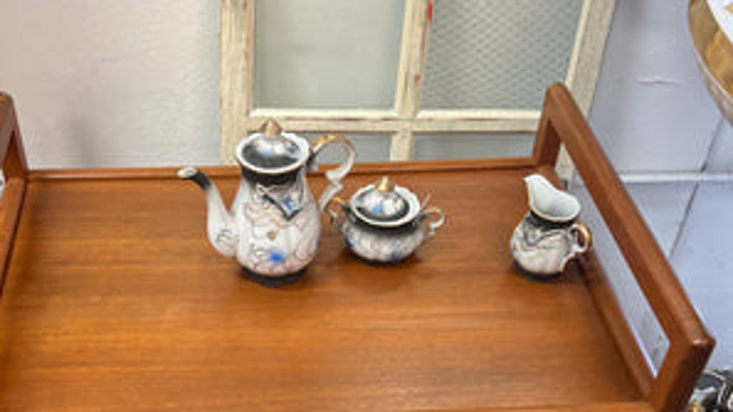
more distant of the teapot lid seen at <272, 149> / pixel <526, 16>: pixel <526, 16>
the lidded sugar bowl seen at <386, 220> camera range: 1.46 m
the small creamer jug seen at <549, 230> depth estimate: 1.45 m
measured depth of pixel <92, 114>: 1.73 m
